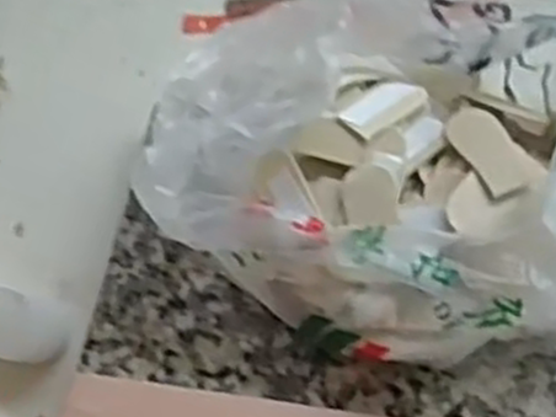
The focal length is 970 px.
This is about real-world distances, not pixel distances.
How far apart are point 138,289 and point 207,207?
0.054 metres

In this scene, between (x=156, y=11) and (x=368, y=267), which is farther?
(x=156, y=11)

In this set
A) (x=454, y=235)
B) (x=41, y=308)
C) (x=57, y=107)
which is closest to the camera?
(x=454, y=235)

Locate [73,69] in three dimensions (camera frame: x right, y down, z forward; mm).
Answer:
(-93, -63, 440)

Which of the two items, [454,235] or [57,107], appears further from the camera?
[57,107]

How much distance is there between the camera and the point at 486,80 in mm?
375

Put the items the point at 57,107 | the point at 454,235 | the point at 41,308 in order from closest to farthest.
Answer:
the point at 454,235, the point at 41,308, the point at 57,107

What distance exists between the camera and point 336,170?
13.10 inches

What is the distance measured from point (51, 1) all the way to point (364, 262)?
23.2cm

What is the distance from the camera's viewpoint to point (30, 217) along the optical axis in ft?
1.328

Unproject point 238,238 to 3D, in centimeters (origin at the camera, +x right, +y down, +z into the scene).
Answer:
(-1.3, 1.0, 32.1)

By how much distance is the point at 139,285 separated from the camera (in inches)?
14.07

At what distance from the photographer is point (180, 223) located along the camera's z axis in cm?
31.8

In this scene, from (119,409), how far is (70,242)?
3.70 inches

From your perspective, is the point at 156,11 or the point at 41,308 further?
the point at 156,11

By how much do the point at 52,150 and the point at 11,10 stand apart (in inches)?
3.21

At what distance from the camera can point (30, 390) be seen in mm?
369

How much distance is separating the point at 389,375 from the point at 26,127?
0.649ft

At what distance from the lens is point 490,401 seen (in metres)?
0.331

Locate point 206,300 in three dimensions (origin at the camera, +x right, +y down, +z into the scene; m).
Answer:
(-0.026, 0.034, 0.354)

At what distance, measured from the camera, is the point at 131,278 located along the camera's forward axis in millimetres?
359

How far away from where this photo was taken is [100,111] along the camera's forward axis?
1.419ft
